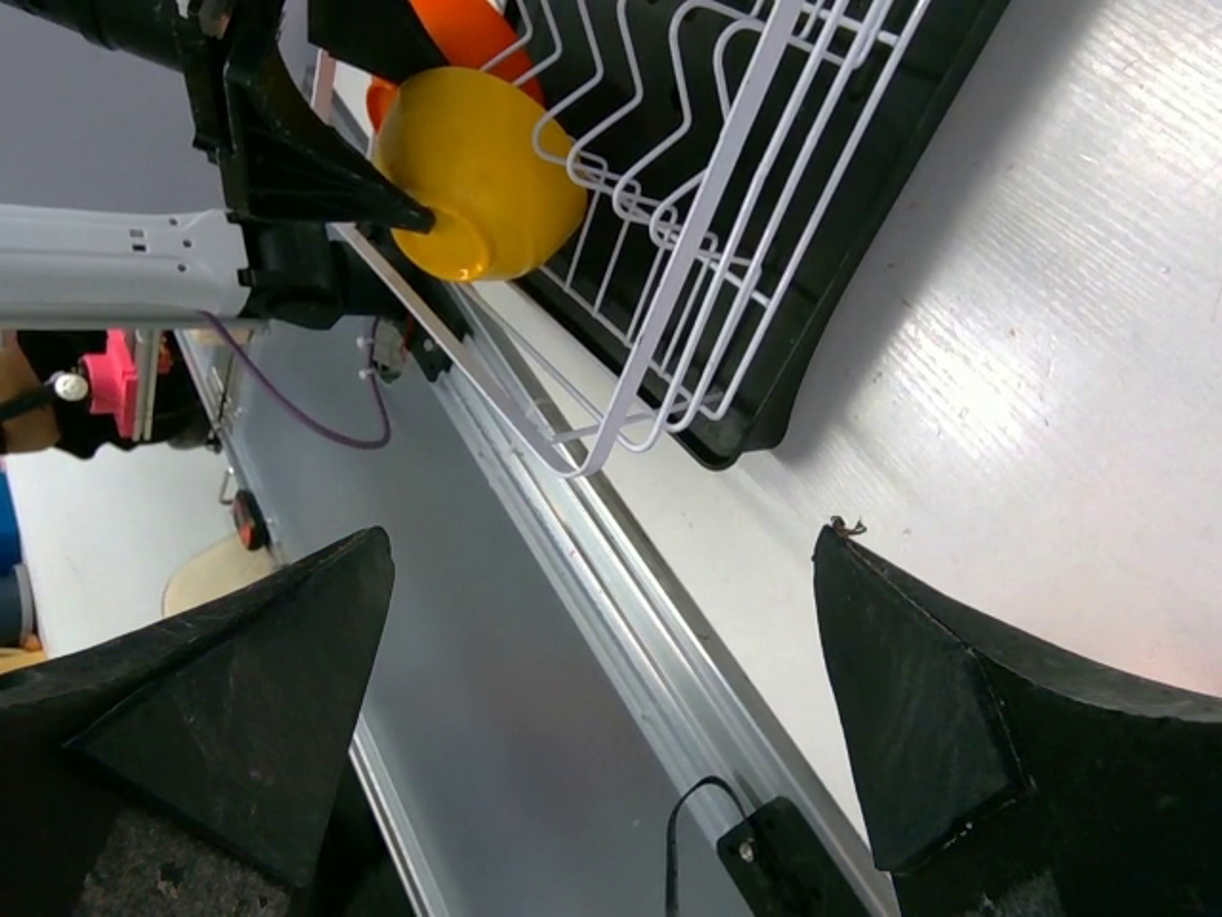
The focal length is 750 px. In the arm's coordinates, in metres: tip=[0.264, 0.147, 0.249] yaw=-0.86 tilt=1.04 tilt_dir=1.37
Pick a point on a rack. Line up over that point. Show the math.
Rack: at (676, 272)
Spot straight below the gripper: (1032, 449)
Error right in the image ≈ -0.067 m
Error up in the image ≈ 0.066 m
Image right, in the arm's axes = (cos(yaw), sin(yaw)) = (cos(-0.86), sin(-0.86)) = (0.652, -0.758)
Image up, in the arm's axes = (-sin(yaw), cos(yaw)) = (0.758, 0.652)
Move = error right × image right + error up × image up = -0.067 × (0.652, -0.758) + 0.066 × (0.758, 0.652) = (0.006, 0.094) m
Target = tip + move = (0.264, 0.147) + (0.006, 0.094) = (0.270, 0.241) m
Length of the move = √(0.006² + 0.094²) = 0.094 m
Lined up to begin with (within 0.02 m)? 0.094 ≥ 0.02, so no
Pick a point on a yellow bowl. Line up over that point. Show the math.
Yellow bowl: at (455, 144)
Spot straight below the gripper: (1032, 449)
Error right in the image ≈ -0.204 m
Error up in the image ≈ 0.134 m
Image right, in the arm's axes = (cos(yaw), sin(yaw)) = (cos(-0.86), sin(-0.86)) = (0.652, -0.758)
Image up, in the arm's axes = (-sin(yaw), cos(yaw)) = (0.758, 0.652)
Move = error right × image right + error up × image up = -0.204 × (0.652, -0.758) + 0.134 × (0.758, 0.652) = (-0.031, 0.242) m
Target = tip + move = (0.264, 0.147) + (-0.031, 0.242) = (0.233, 0.389) m
Length of the move = √((-0.031)² + 0.242²) = 0.244 m
Lined up to begin with (within 0.02 m)? 0.244 ≥ 0.02, so no
